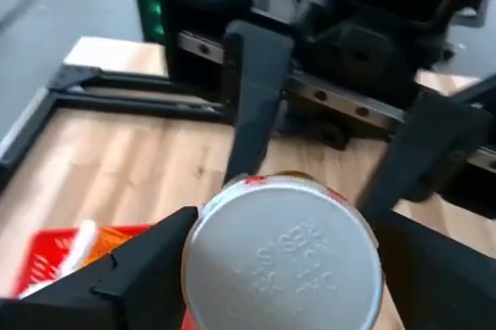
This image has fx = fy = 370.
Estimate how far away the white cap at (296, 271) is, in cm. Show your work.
Actual span ≈ 4.4 cm
Endpoints: (181, 271), (381, 271)
Apparent span = 381 - 181 = 200 px
Depth = focal length · actual span / apparent span = 370 · 4.4 / 200 = 8.1 cm
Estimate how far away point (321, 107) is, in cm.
18.0
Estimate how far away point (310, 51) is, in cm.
16.1
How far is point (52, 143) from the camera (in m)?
0.495
